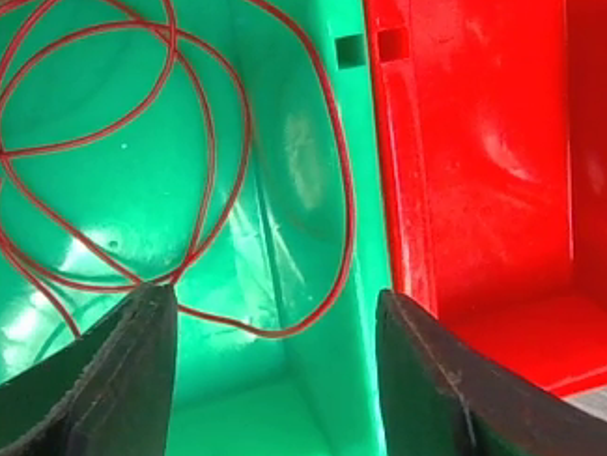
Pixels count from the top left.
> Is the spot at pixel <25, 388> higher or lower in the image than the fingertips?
The spot at pixel <25, 388> is lower in the image.
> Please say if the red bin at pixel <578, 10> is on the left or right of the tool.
Right, as far as I can tell.
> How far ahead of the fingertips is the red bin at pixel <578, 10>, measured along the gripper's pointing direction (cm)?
About 13.2 centimeters along the axis.
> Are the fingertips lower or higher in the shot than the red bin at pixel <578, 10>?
The fingertips are lower in the shot.
